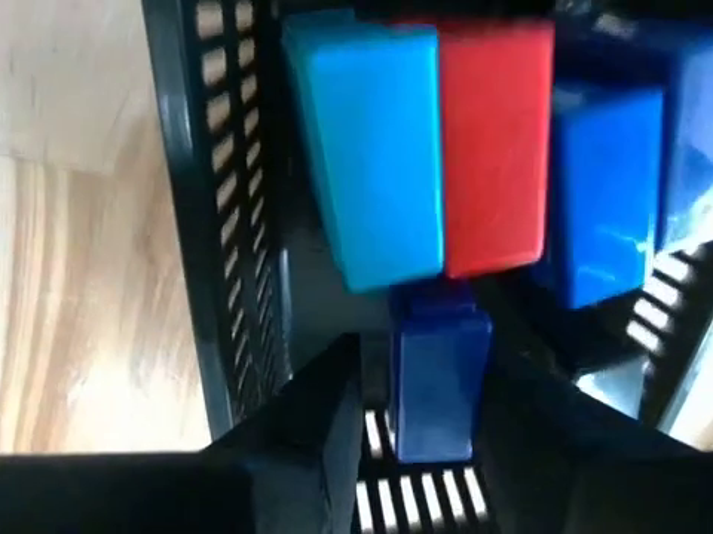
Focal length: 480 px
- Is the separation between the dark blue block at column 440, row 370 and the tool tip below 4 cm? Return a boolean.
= True
